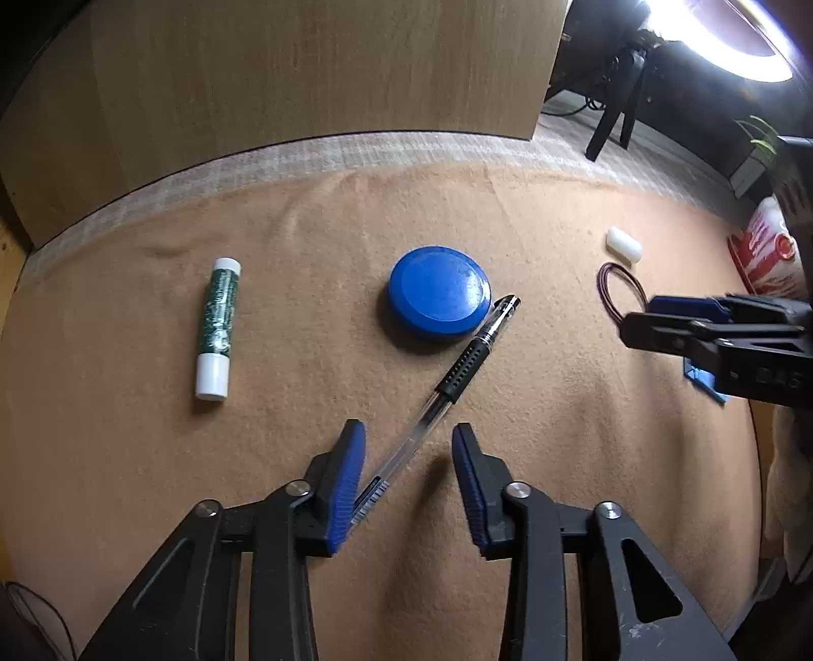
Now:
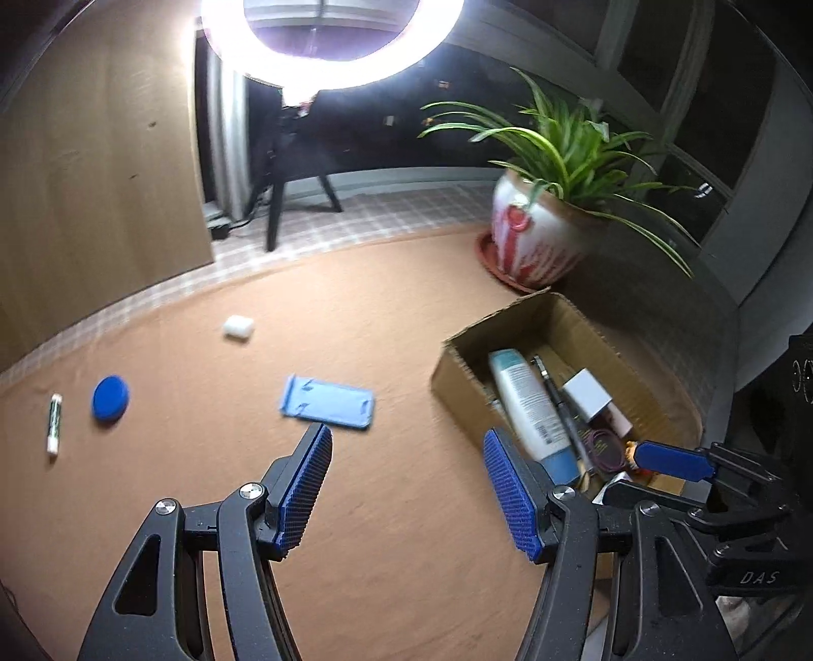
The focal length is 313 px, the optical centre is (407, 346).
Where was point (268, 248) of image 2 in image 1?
[589, 156]
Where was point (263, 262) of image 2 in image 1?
[595, 171]
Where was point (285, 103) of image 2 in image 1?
[647, 27]
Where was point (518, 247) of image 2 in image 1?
[774, 269]
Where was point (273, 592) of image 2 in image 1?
on the gripper
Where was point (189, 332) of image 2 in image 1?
[554, 221]
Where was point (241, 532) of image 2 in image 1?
on the gripper
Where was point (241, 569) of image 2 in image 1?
on the gripper
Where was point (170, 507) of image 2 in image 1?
on the gripper
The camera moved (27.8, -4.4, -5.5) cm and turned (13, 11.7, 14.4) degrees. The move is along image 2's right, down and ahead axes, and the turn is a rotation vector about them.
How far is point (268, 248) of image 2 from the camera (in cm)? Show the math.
Match in image 1: (589, 156)
Lens distortion: too large to triangulate
Estimated depth ≈ 37.8 cm
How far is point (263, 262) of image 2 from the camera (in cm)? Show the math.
Match in image 1: (595, 171)
Lens distortion: too large to triangulate
Estimated depth ≈ 36.4 cm
